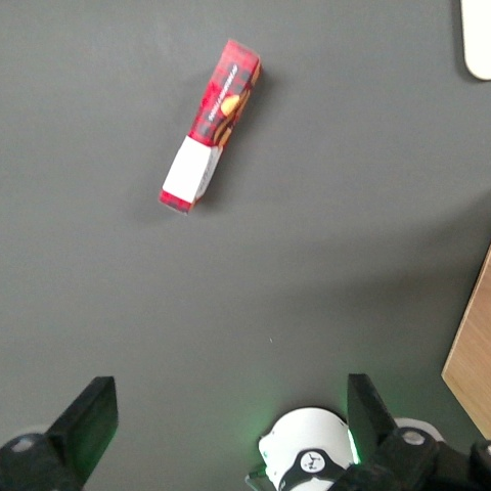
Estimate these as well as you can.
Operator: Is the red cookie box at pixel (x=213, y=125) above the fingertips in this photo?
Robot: yes
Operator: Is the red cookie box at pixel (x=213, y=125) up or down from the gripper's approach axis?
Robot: up
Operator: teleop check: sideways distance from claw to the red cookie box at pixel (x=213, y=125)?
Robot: left 4.0 centimeters
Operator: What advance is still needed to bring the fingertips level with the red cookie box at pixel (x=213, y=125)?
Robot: 34.1 centimeters
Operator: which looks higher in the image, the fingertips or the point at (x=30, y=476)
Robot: the fingertips
